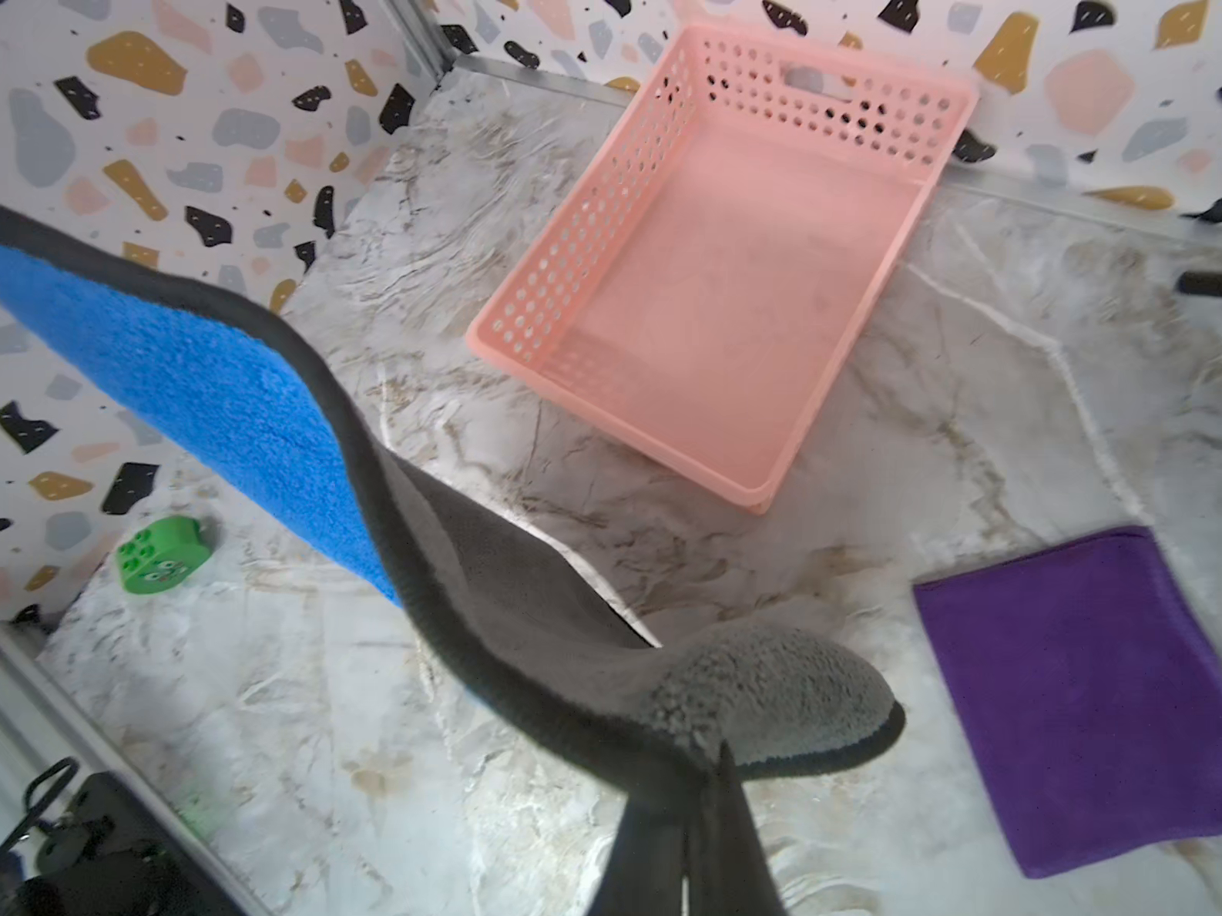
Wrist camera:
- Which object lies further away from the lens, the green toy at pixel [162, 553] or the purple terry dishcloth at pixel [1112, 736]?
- The green toy
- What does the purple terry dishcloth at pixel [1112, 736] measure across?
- 14.7 cm
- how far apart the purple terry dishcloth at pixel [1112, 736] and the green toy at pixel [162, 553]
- 71.0 cm
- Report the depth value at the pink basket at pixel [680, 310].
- 45.5 cm
